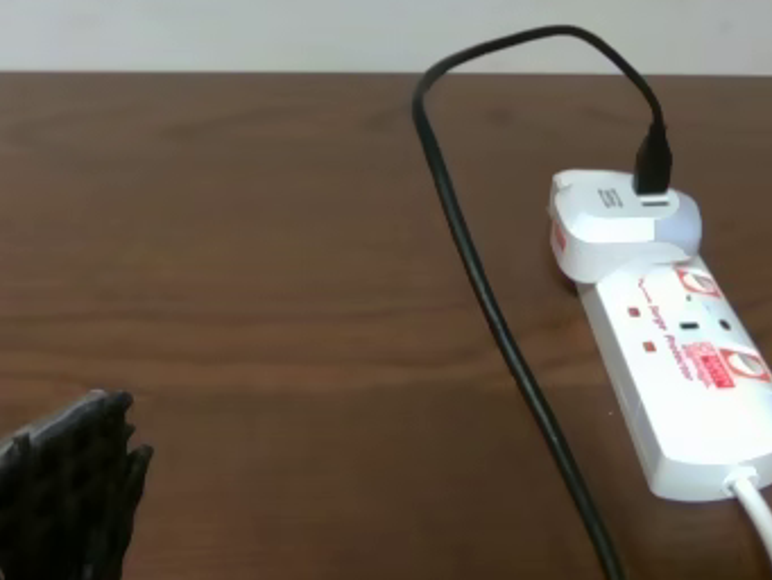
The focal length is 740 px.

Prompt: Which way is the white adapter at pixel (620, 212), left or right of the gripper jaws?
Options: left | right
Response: right

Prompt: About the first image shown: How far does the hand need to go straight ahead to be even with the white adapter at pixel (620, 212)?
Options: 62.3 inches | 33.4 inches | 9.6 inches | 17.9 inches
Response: 9.6 inches

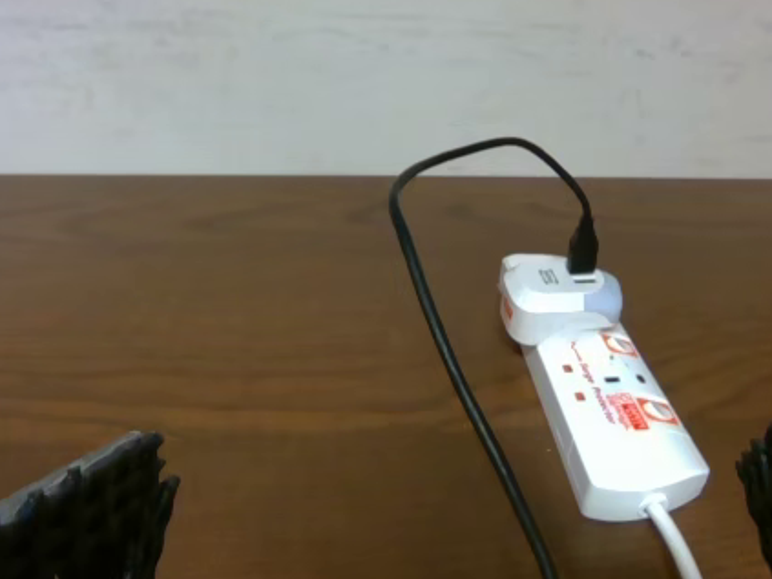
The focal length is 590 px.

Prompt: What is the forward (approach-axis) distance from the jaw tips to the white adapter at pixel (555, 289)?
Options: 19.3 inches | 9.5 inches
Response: 9.5 inches

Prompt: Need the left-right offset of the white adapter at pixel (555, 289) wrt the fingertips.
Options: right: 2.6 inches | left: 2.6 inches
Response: right: 2.6 inches

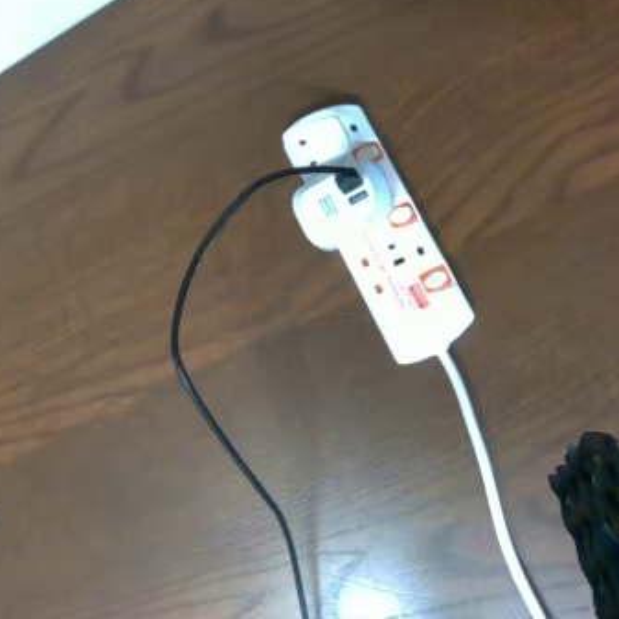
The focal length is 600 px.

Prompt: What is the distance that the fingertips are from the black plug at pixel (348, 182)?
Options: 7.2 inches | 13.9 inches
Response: 13.9 inches

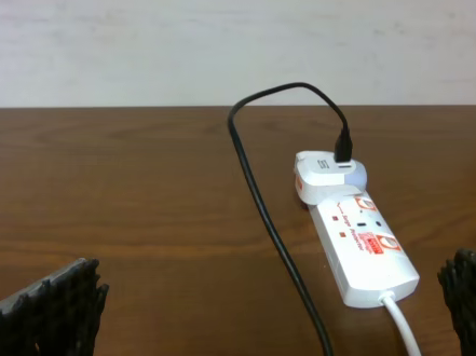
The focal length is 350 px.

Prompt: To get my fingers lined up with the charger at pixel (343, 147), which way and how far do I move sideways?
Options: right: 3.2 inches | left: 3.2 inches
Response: right: 3.2 inches

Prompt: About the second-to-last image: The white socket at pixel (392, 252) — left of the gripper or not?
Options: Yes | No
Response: No

